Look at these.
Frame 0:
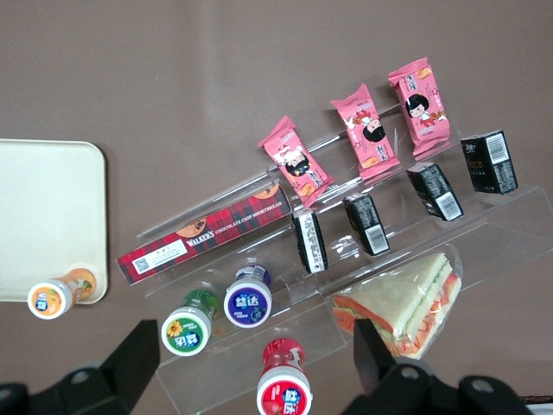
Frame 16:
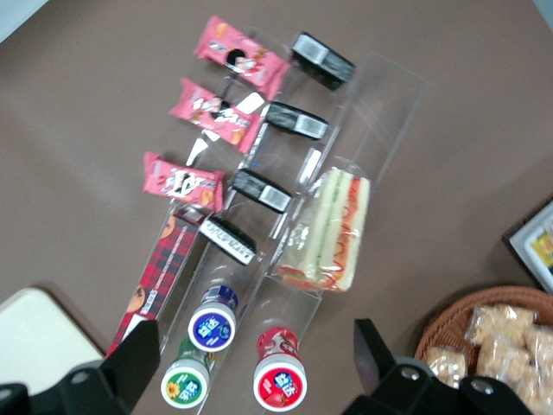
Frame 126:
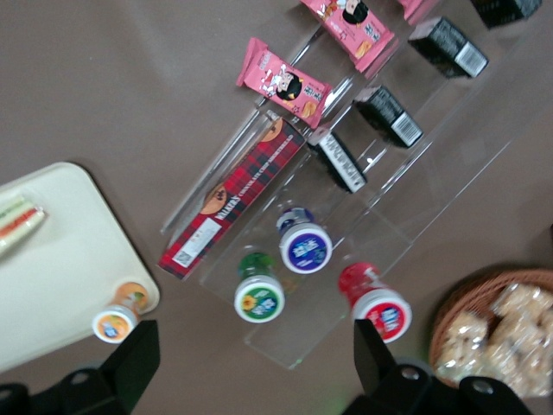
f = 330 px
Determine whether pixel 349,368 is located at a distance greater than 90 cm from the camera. No
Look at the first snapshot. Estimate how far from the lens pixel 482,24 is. 51.1 cm
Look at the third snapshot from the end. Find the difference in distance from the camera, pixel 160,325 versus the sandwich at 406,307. 24.5 cm
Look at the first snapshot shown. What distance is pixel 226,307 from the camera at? 38.0 cm
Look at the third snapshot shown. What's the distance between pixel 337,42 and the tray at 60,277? 55.0 cm
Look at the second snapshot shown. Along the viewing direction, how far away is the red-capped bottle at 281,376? 33.3 cm
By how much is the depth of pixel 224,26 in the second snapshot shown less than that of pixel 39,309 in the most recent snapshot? 9.6 cm
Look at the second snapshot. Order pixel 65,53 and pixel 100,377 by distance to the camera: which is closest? Pixel 100,377
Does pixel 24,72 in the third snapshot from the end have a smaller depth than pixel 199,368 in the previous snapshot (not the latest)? No
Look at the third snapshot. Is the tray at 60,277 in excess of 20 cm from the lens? Yes
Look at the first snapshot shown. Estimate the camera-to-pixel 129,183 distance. 53.9 cm
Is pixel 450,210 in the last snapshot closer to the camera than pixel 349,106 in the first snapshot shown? No
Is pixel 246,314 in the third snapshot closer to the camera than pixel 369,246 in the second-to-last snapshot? Yes
